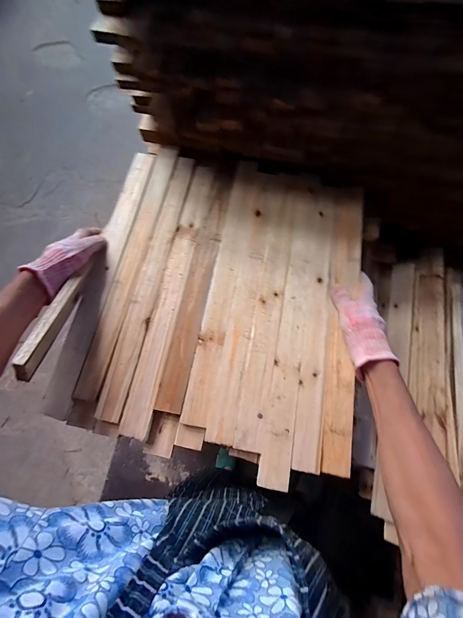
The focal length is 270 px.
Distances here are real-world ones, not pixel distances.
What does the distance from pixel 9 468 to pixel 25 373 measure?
202.9cm

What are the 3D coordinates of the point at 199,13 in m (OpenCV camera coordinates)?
(-0.042, -0.383, 0.354)

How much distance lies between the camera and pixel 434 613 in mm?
210

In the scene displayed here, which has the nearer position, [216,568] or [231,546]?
[216,568]

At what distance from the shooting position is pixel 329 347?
0.432 meters

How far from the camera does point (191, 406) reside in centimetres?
40.5

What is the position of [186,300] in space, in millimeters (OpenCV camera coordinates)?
(-76, -15, 454)

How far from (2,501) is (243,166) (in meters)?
0.586

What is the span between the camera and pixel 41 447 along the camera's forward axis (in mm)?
1760

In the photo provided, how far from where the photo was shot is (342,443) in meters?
0.387

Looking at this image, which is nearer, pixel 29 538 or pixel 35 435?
pixel 29 538

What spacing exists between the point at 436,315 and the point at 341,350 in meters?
0.266

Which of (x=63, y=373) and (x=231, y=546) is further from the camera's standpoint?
(x=63, y=373)

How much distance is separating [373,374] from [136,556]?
33.3 cm

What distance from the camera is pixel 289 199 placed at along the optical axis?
514 mm

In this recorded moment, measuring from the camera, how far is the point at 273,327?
440mm

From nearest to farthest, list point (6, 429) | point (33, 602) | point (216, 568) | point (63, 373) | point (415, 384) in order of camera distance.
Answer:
point (33, 602) < point (216, 568) < point (63, 373) < point (415, 384) < point (6, 429)

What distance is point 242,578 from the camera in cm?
25.0

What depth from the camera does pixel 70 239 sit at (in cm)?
44.1

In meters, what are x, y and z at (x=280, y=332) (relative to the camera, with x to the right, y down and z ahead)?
(0.079, 0.037, 0.439)

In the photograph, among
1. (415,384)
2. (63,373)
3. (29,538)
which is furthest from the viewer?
(415,384)

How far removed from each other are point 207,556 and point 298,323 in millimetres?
311

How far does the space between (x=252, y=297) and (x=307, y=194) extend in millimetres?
233
